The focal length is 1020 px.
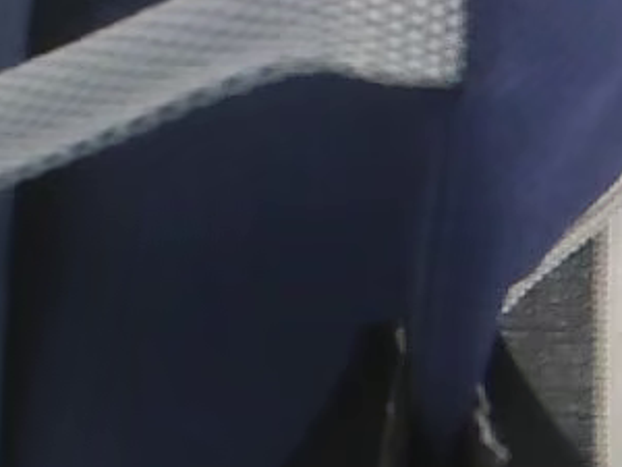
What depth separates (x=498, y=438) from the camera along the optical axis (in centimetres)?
9.1

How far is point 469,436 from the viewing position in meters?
0.093

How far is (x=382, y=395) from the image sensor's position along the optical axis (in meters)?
0.099

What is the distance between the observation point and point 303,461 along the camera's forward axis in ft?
0.294
